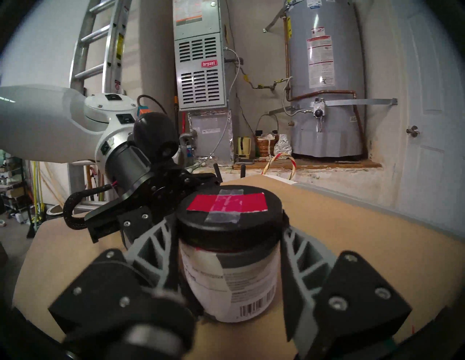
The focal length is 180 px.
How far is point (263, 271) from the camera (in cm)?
10.1
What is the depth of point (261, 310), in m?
0.114
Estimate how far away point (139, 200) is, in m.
0.155
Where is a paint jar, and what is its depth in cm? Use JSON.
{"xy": [230, 225], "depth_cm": 9.2}
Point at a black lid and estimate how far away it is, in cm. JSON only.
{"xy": [255, 228], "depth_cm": 9.1}
